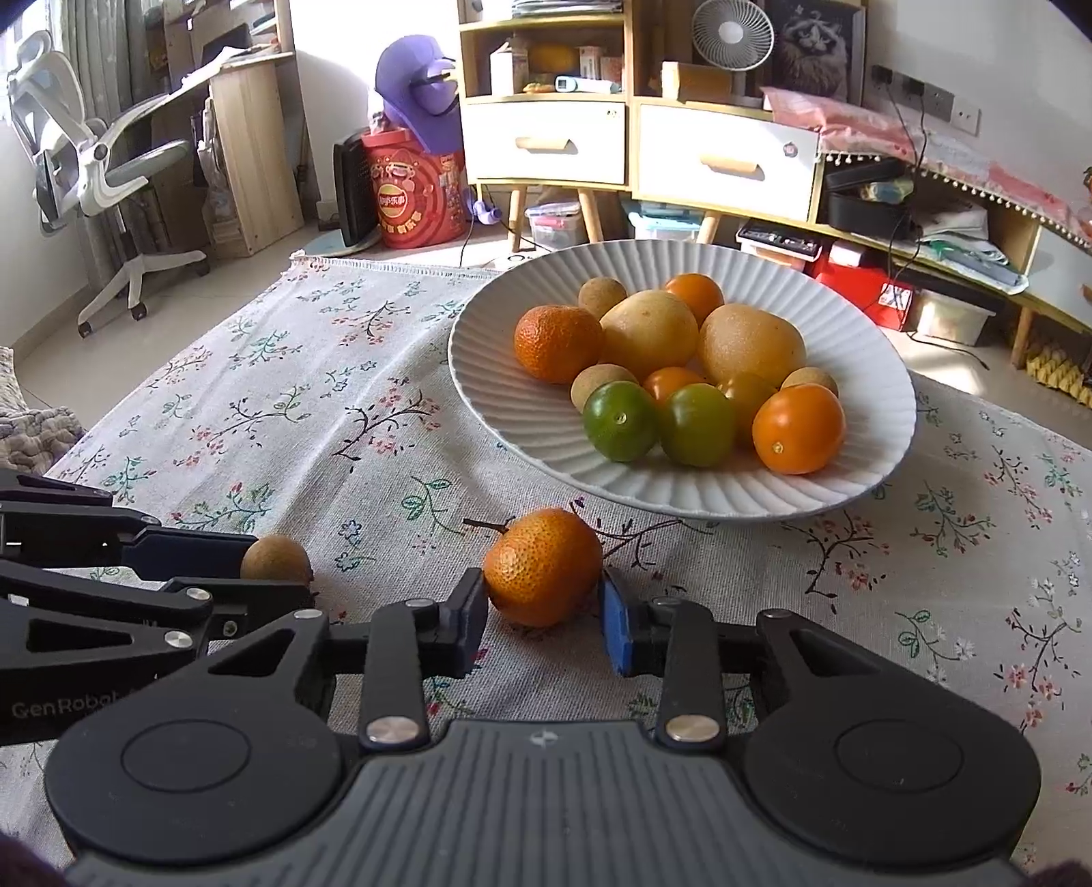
Question: Need depth of the orange near (544, 565) from the camera.
Answer: Around 12.9 centimeters.

Question: Need depth of the brown fruit near (282, 559) from the camera.
Answer: Around 15.2 centimeters.

Question: Need depth of the white ribbed bowl near (532, 417) from the camera.
Answer: Around 19.0 centimeters.

Question: Quick check: the orange near (544, 565) wider than 6 centimeters?
Answer: No.

Question: Can you measure the brown fruit near (282, 559) to the orange near (544, 565)?
Answer: Around 9.0 centimeters.

